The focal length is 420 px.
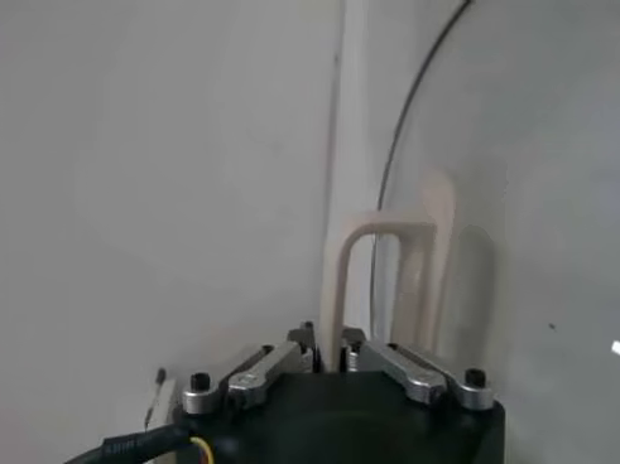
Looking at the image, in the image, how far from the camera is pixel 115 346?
55.9 centimetres

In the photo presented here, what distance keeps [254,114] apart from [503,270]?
0.395 meters

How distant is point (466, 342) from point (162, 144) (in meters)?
0.412

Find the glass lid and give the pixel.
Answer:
(553,189)

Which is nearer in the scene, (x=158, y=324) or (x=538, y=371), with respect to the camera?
(x=538, y=371)

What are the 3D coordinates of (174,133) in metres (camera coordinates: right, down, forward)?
(-0.163, -0.119, 0.497)

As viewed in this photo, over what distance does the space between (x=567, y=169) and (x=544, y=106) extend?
0.027 metres

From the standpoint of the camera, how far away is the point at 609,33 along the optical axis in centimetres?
12.6

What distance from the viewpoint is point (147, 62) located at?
1.548 ft

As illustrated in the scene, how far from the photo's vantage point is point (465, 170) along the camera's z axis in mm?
212

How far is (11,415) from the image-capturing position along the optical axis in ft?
1.856

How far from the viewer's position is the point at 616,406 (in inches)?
4.70

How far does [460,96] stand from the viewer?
209 millimetres

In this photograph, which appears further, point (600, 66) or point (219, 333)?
point (219, 333)

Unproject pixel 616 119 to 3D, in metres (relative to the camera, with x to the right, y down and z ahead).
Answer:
(0.090, -0.033, 0.122)

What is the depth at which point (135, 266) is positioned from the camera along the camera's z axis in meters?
0.533

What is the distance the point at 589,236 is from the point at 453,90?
0.114 metres

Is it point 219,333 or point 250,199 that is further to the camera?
point 219,333
